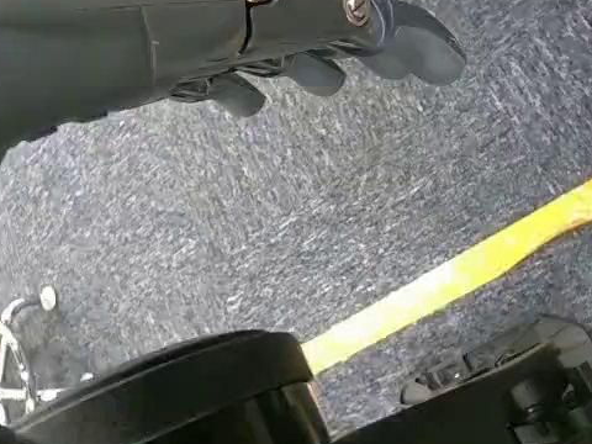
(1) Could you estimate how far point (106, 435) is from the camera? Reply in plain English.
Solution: In camera coordinates, point (106, 435) has a depth of 12.9 cm.
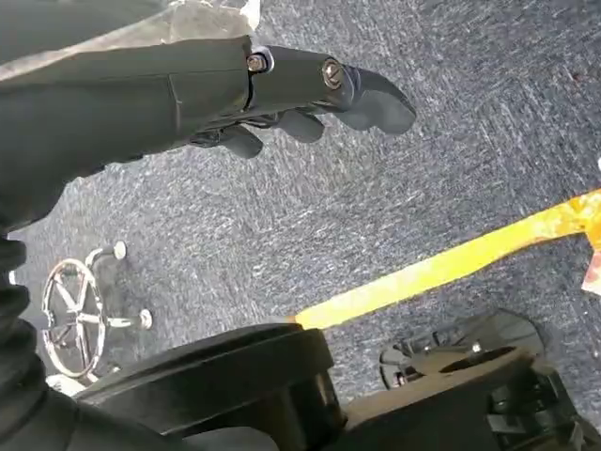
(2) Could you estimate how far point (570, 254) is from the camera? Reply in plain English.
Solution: In camera coordinates, point (570, 254) has a depth of 52.8 cm.
